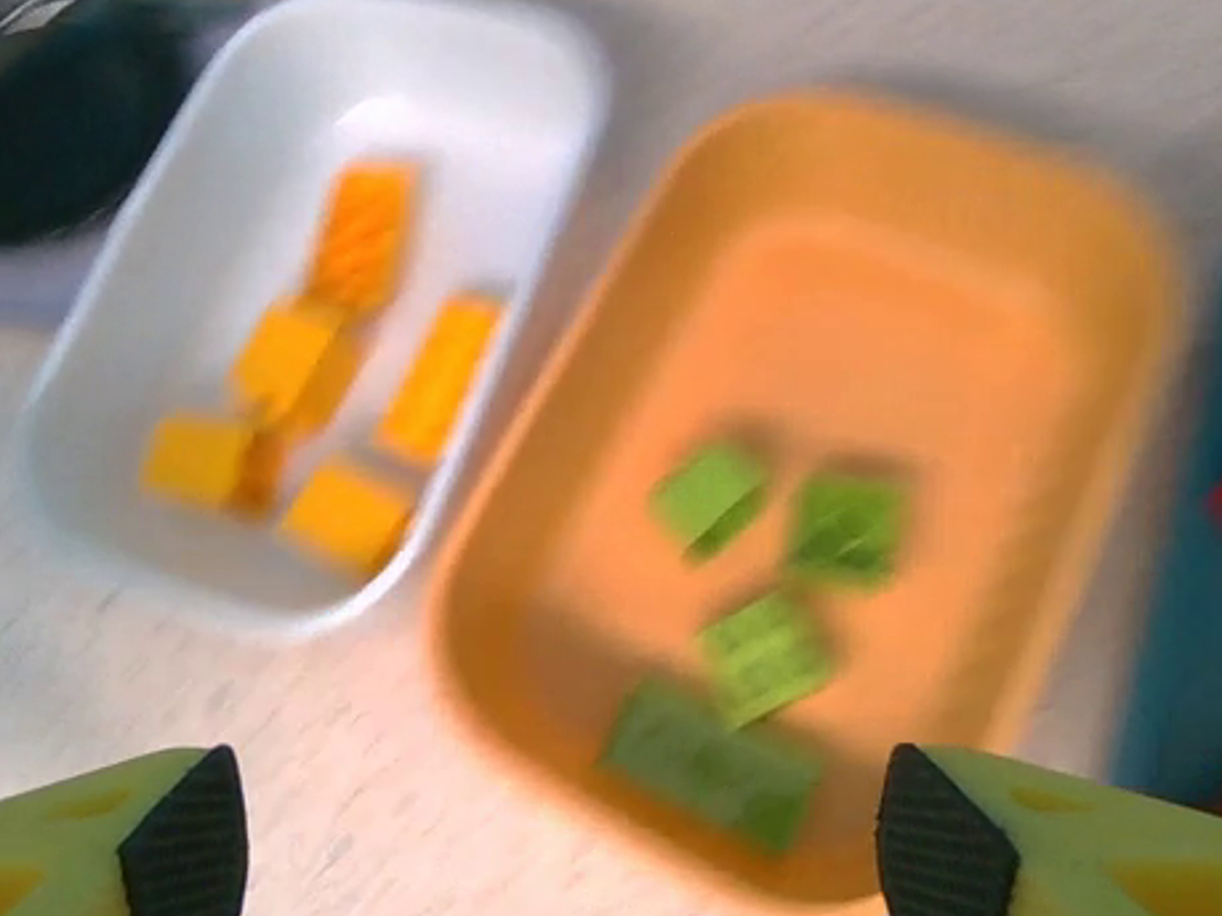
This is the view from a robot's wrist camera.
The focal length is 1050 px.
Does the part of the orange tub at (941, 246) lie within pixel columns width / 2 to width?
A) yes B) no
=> A
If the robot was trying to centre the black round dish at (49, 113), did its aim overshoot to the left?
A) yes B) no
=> B
